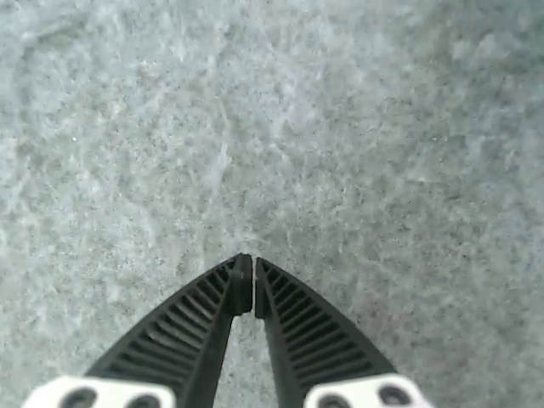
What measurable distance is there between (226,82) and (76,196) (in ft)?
0.220

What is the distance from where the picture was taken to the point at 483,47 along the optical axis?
0.415ft

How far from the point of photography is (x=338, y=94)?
13.0 centimetres

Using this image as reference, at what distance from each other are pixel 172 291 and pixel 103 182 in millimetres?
46

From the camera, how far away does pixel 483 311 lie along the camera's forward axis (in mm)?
122

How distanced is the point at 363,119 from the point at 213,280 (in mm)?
72

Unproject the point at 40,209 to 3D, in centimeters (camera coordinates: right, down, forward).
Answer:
(-8.6, 0.2, 13.9)

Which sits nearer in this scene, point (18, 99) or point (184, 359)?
point (184, 359)

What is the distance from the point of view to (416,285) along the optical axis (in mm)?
124

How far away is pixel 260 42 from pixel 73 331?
0.120m

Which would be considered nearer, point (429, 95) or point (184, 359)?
point (184, 359)

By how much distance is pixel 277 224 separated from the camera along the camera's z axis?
0.130 metres

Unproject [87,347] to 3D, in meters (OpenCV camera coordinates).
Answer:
(-0.067, 0.049, 0.133)

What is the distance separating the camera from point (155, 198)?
13.4 cm

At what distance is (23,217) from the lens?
13.9cm

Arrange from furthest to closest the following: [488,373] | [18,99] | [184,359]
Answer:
[18,99] → [488,373] → [184,359]

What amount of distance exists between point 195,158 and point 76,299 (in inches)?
2.55

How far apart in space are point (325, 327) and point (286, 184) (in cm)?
5.1

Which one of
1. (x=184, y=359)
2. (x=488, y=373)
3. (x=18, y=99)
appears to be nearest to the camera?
(x=184, y=359)

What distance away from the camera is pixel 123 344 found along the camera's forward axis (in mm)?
88

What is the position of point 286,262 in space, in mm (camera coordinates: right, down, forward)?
(2, 19, 129)

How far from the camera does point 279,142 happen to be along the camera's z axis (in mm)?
131
